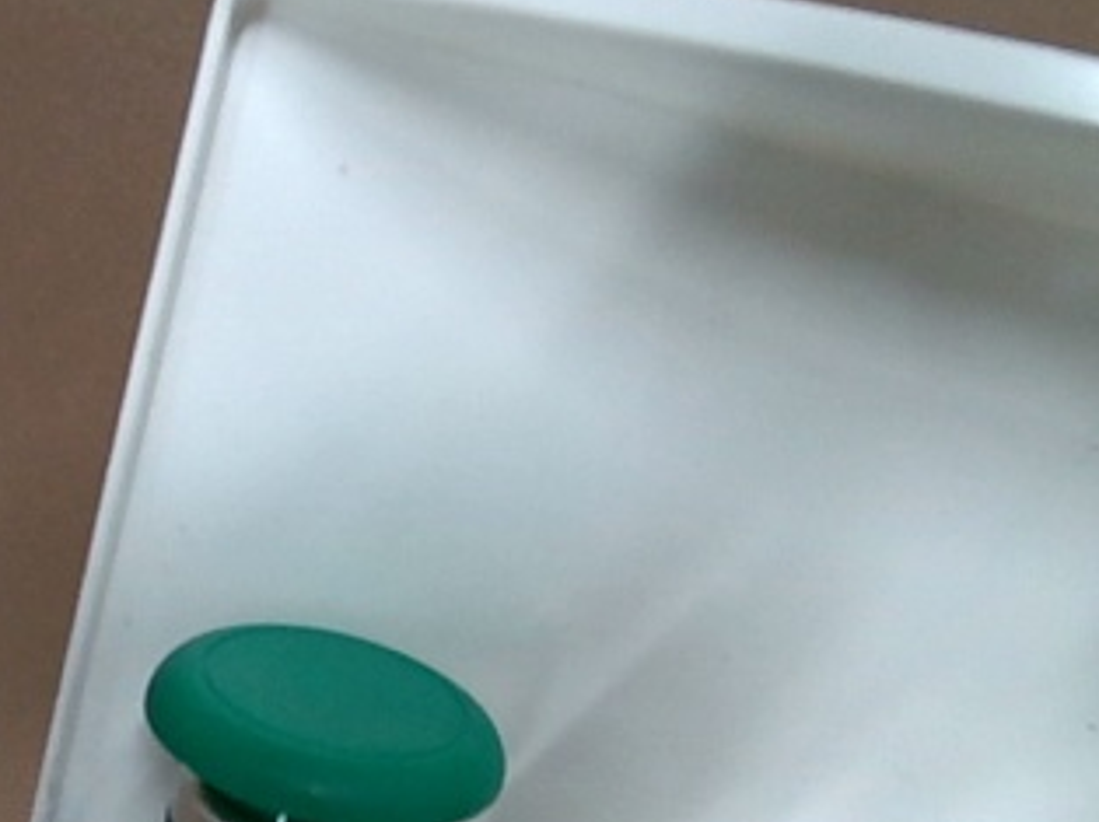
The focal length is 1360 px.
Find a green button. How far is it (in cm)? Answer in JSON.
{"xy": [316, 729], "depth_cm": 14.2}
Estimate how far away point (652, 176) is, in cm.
14.6
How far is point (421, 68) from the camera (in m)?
0.140
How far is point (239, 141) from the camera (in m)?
0.144
